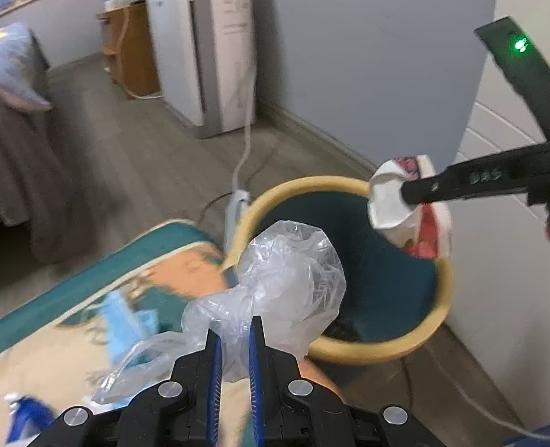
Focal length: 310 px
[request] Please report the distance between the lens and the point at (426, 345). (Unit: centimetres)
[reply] 51.2 centimetres
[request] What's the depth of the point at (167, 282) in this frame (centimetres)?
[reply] 31.7 centimetres
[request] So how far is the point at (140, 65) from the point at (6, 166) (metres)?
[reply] 1.042 metres
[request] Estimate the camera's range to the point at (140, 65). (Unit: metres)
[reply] 1.261 metres
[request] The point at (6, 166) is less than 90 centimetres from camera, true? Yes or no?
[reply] yes
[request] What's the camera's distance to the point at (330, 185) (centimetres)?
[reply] 41.9 centimetres
